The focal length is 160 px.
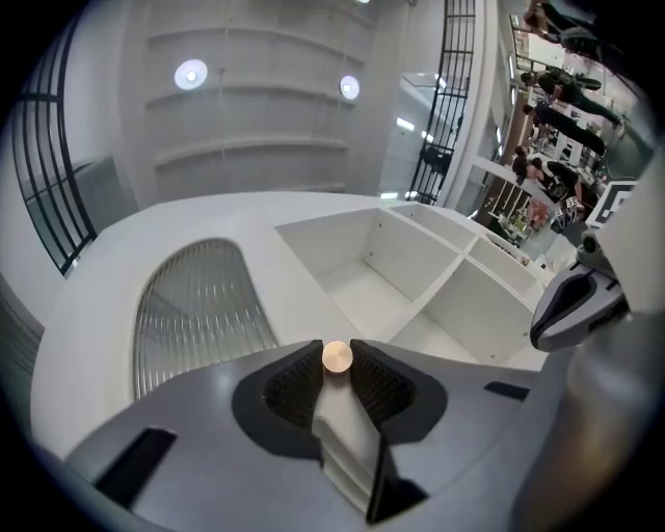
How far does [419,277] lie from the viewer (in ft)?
1.56

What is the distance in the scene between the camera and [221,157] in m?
2.78

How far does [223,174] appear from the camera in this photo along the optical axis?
3.03 metres

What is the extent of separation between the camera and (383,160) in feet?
14.18

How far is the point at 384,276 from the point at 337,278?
0.19 meters

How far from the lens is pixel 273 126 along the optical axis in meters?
3.00

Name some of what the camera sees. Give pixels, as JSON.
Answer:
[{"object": "knob", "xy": [338, 355]}]

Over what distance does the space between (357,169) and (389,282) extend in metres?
5.50

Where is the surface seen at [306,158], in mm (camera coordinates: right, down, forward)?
(-818, -3071, 4020)

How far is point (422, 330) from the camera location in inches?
17.15

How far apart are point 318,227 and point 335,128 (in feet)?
17.04

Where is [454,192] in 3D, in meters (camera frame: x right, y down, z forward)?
(2.895, -1.717, 3.038)

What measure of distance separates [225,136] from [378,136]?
4182 mm

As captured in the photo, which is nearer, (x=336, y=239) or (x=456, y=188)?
(x=336, y=239)

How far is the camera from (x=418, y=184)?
12.804 feet

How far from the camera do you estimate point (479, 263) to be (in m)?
0.33

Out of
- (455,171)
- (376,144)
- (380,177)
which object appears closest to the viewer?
(455,171)

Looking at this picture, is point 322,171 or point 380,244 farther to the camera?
point 322,171
